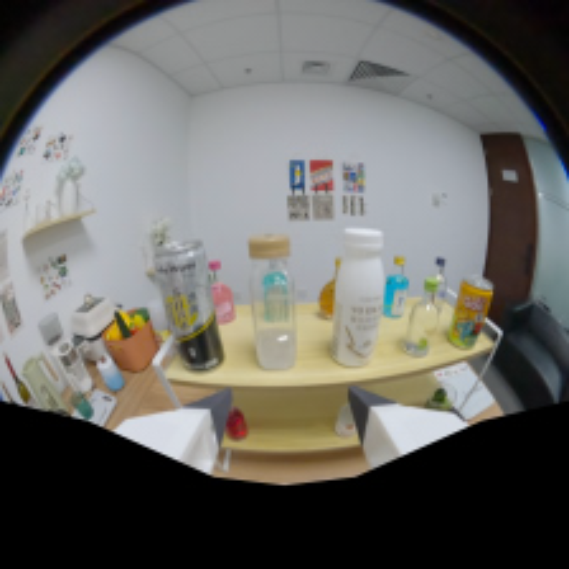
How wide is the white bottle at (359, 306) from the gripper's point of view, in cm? Probably around 5 cm.
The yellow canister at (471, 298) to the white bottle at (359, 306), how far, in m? Just about 0.16 m.
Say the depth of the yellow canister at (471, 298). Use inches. Somewhere near 8 in.
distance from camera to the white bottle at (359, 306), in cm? Close to 20 cm.
